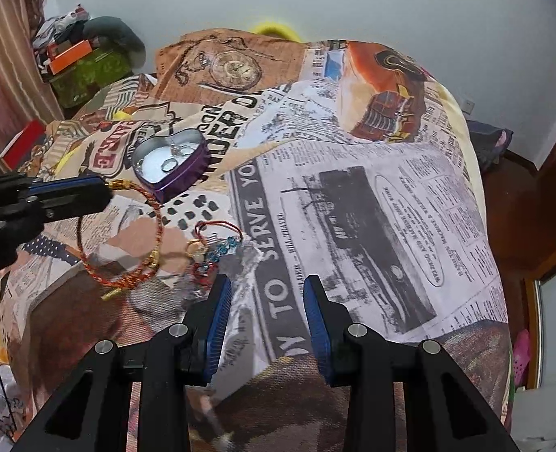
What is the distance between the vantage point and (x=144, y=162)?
286 millimetres

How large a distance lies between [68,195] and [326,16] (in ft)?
4.572

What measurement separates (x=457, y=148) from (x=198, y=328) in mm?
452

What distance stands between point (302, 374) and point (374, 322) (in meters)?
0.061

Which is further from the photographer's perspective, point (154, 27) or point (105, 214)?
point (154, 27)

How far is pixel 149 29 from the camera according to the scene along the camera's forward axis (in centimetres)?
106.8

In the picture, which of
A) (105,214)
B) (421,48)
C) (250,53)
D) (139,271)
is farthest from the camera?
(421,48)

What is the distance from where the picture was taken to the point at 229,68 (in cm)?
50.9

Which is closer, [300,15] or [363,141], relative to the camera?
[363,141]

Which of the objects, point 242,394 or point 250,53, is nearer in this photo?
point 242,394

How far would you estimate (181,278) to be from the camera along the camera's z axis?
16.8 centimetres

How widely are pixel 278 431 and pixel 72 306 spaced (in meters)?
0.173

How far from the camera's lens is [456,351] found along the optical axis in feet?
0.448

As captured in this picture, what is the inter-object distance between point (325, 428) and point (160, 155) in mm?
329

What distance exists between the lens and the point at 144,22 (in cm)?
101.9

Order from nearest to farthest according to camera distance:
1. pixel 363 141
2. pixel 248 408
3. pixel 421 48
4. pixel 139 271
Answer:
pixel 248 408 < pixel 139 271 < pixel 363 141 < pixel 421 48

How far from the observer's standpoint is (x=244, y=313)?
0.152m

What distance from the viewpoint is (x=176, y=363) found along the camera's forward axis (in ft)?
0.208

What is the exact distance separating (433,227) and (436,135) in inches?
9.99

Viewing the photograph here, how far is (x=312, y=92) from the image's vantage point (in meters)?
0.391

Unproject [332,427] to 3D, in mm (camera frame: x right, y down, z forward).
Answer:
(34, 119, 110)

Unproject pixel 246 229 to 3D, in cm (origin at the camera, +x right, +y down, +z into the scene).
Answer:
(-2.5, 0.3, 20.3)

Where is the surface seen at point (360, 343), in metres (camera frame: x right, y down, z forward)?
(0.027, 0.038, 0.072)
